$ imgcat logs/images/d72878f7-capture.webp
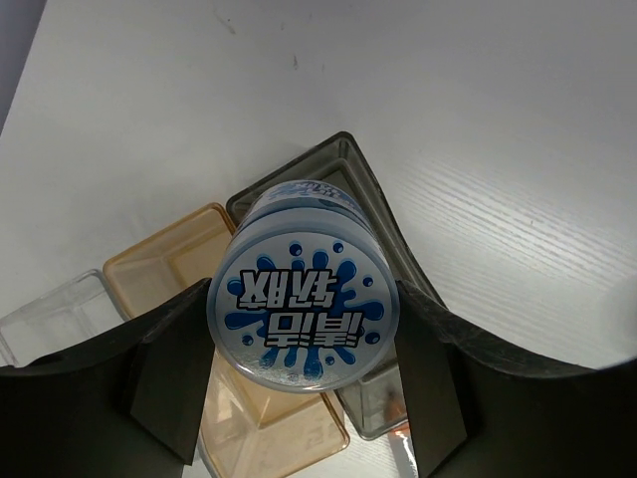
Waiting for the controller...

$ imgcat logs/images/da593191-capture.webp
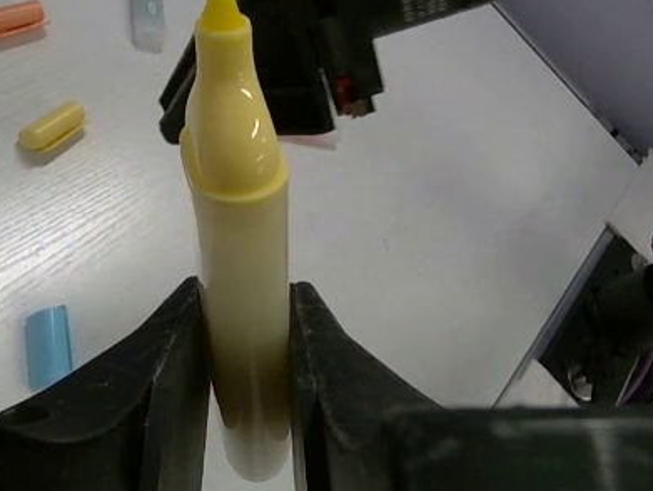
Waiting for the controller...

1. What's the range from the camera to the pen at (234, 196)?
9.7 cm
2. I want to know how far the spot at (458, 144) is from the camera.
61.1 cm
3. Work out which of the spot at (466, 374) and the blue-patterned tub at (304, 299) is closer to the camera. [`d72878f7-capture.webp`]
The spot at (466, 374)
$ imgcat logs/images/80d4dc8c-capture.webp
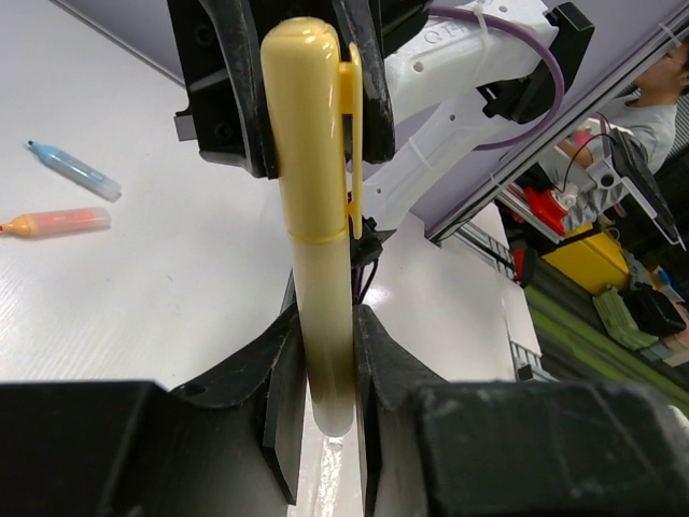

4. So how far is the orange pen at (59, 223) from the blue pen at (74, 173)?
7.9 cm
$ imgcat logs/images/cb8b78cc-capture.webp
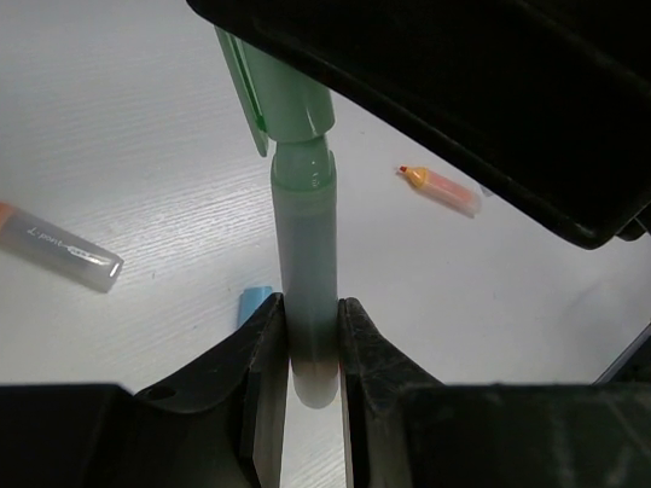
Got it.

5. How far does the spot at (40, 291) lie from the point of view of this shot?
30.2 cm
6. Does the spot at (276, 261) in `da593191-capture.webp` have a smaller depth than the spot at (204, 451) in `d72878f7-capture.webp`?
Yep
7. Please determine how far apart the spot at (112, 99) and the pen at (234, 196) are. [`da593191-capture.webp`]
38.2 cm
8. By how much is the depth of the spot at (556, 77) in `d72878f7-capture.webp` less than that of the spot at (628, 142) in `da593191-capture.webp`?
54.0 cm
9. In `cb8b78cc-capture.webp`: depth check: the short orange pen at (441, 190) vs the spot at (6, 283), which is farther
The short orange pen at (441, 190)
